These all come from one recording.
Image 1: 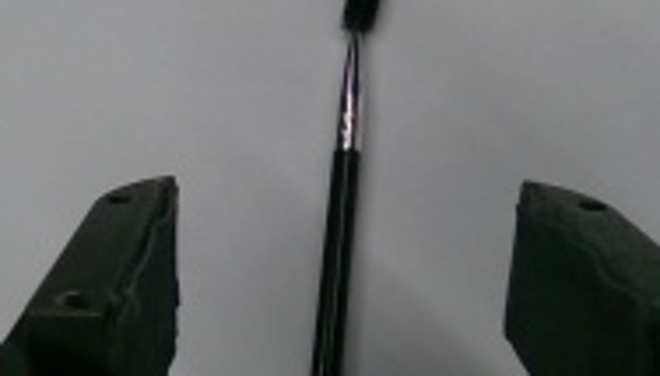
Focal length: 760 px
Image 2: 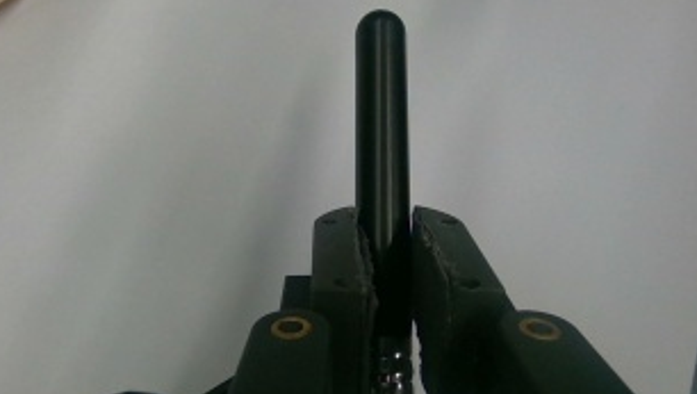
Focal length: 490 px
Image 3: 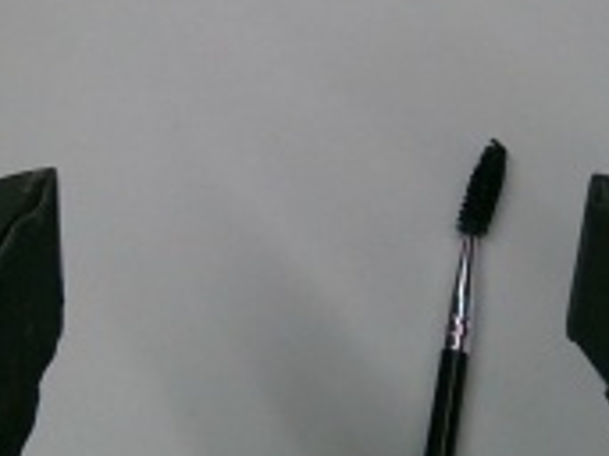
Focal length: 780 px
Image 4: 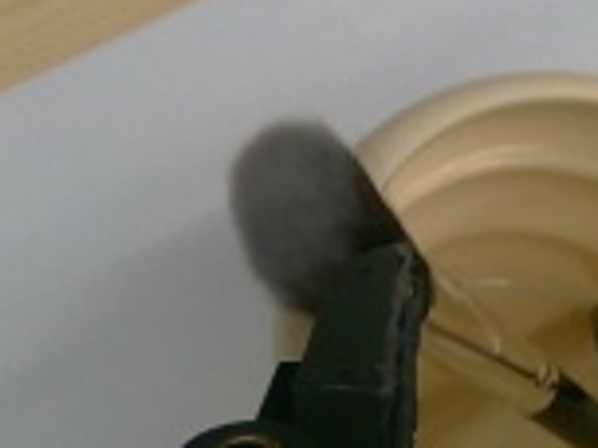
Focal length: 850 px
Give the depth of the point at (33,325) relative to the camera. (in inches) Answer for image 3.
3.5 inches
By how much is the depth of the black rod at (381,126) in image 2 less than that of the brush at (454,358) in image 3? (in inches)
2.4 inches
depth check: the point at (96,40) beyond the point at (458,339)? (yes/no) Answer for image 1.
Yes
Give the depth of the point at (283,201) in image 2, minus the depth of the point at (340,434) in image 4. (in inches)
4.3 inches
